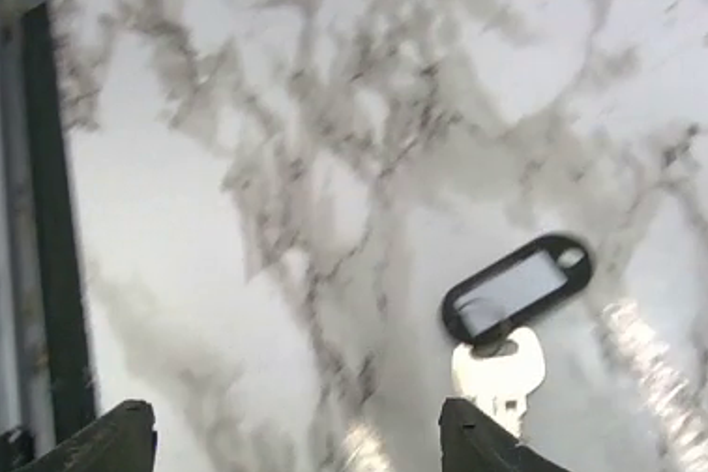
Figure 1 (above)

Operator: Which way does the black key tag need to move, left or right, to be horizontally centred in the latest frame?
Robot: Left.
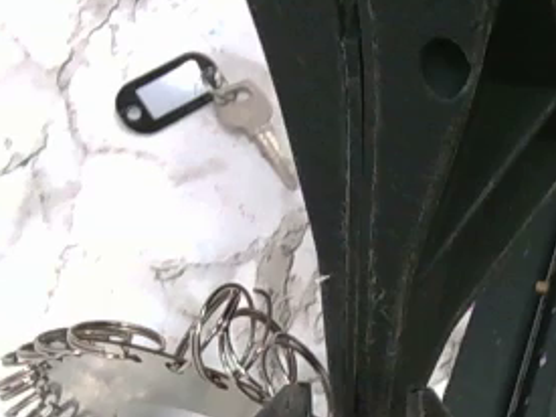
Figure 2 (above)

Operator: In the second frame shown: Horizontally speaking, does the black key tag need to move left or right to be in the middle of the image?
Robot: Right.
